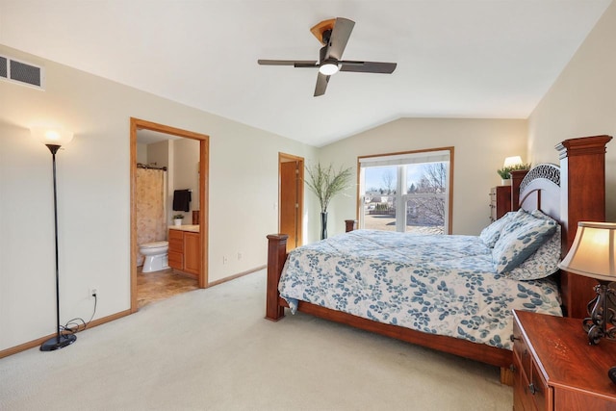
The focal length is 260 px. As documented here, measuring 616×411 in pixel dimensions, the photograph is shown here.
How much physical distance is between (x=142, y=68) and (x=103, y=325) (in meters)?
2.50

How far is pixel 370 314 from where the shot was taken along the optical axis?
215cm

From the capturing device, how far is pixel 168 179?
16.6 ft

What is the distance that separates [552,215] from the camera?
2.04 metres

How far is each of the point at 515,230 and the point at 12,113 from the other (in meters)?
4.06

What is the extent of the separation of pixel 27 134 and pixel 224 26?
5.99 ft

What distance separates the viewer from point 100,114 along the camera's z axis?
100.0 inches

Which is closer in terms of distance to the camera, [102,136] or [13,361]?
[13,361]

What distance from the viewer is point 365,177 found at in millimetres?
5543

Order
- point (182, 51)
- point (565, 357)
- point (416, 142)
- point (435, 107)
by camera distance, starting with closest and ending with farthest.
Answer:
point (565, 357), point (182, 51), point (435, 107), point (416, 142)

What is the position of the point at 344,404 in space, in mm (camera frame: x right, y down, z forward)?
(217, 1198, 1578)

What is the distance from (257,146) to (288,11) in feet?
8.37

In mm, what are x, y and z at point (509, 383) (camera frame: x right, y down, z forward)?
(1342, 1185, 1747)

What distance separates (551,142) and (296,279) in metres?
3.11

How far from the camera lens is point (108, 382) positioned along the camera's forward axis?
1.75m

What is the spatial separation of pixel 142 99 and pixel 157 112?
18 centimetres

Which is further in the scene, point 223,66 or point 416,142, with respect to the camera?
point 416,142

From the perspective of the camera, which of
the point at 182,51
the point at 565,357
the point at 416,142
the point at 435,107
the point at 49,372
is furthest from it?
the point at 416,142

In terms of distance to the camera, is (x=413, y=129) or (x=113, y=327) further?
(x=413, y=129)

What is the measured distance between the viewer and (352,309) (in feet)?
7.34

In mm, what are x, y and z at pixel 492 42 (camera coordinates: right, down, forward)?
(1533, -1353, 2184)

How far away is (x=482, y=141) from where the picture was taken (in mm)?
4242

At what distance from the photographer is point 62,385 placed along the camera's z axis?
1717 millimetres
